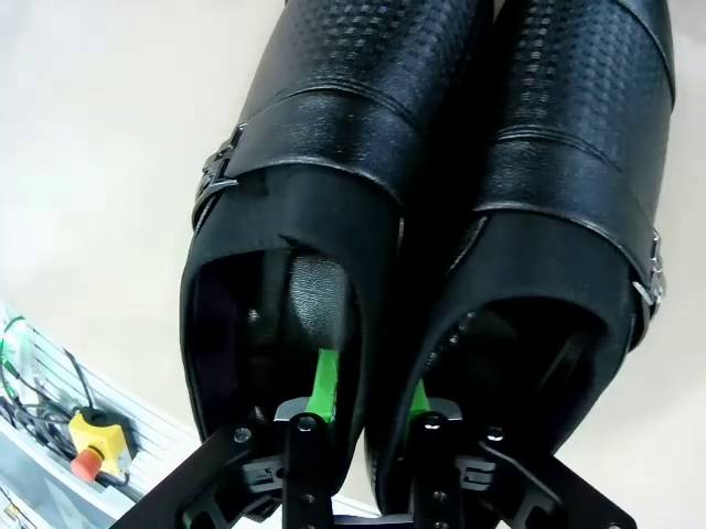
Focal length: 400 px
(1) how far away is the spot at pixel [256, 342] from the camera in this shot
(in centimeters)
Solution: The depth is 13.8 cm.
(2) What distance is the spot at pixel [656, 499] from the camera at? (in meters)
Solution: 0.187 m, roughly.
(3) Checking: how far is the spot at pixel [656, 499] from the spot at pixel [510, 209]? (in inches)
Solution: It comes to 10.5 in.
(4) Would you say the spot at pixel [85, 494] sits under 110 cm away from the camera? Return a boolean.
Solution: True
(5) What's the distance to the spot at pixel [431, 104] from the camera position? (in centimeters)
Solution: It's 10.5 cm away.
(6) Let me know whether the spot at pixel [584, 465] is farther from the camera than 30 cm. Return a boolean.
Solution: False
